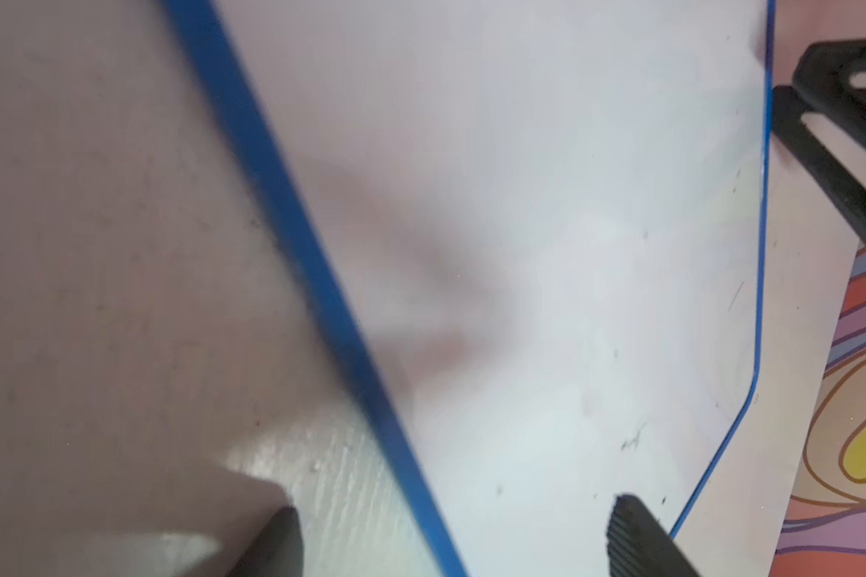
Prompt: How far is it, along the gripper's heading, from the fingertips to the board at (533,166) (cm)? Leave out the unit.
Response: 5.2

Prompt: In image terms, is the board at (533,166) left of the end effector? (Y/N)
Response: N

